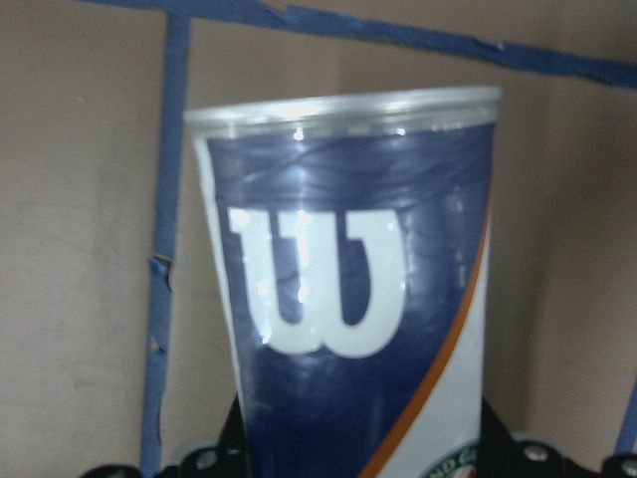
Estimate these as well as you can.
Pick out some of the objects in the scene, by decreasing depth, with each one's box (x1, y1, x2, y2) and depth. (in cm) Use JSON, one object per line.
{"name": "blue tape strip", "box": [83, 0, 637, 89], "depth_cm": 18.4}
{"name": "blue tape strip", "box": [140, 14, 190, 478], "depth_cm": 18.4}

